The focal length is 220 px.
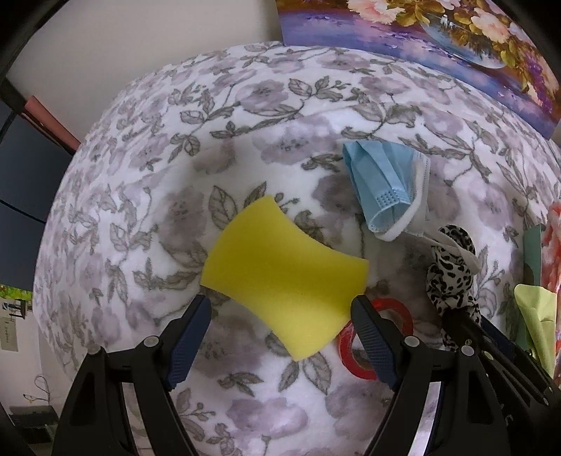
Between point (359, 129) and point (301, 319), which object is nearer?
point (301, 319)

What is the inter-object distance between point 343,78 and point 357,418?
362 mm

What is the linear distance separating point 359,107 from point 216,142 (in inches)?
6.10

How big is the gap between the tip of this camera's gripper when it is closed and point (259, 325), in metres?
0.039

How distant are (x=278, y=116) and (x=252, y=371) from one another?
0.245 metres

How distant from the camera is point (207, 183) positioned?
198 mm

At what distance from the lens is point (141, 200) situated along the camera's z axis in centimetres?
20.9

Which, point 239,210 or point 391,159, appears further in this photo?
point 239,210

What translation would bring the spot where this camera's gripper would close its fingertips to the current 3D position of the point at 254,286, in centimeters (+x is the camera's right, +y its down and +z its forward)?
(-1.5, -0.8, -0.4)

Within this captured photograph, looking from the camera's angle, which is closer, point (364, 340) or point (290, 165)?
point (364, 340)

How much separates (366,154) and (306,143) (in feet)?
0.223

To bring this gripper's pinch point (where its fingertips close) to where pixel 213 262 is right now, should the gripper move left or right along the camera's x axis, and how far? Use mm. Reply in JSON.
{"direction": "left", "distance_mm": 44}

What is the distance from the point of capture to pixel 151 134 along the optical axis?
9.80 inches

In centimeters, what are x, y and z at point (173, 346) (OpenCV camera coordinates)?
(-4.1, 4.1, 6.9)

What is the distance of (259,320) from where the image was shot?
6.06 inches

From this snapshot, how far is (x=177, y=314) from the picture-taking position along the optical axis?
167mm

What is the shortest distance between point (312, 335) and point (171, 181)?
194 millimetres

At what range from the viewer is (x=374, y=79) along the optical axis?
20.2 cm

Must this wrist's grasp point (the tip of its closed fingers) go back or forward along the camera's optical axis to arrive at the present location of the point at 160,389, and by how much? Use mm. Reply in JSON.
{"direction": "back", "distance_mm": 84}

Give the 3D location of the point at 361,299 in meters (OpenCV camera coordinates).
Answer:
(0.043, 0.031, 0.106)

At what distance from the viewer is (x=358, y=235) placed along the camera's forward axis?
15.7 cm

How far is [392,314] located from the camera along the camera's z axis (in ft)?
0.444

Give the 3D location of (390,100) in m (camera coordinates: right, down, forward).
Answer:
(0.129, -0.163, 0.187)

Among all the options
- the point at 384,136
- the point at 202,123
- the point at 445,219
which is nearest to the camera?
the point at 445,219

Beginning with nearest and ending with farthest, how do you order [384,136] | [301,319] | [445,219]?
[301,319] → [445,219] → [384,136]

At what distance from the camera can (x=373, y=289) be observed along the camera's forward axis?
0.144 meters

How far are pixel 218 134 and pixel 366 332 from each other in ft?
0.768
